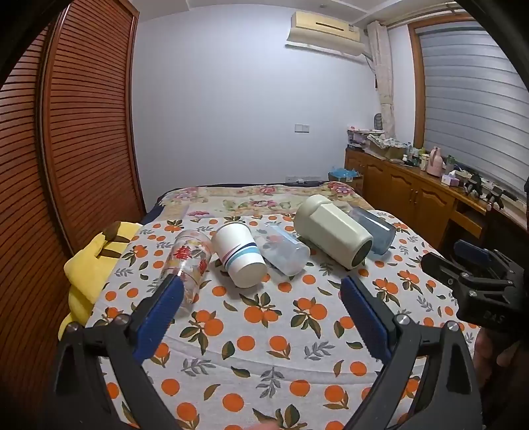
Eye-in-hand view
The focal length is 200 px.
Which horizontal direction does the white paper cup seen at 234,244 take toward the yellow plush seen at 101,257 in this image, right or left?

left

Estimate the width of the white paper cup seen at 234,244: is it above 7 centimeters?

No.

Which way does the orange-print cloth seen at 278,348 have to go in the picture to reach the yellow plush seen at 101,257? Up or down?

up

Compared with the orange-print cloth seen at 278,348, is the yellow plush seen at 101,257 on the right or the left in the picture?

left

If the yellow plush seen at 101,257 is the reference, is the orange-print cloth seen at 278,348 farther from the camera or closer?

closer

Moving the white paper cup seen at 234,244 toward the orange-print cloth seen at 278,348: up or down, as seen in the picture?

down

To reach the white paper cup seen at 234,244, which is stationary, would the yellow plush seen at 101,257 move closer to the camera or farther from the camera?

closer

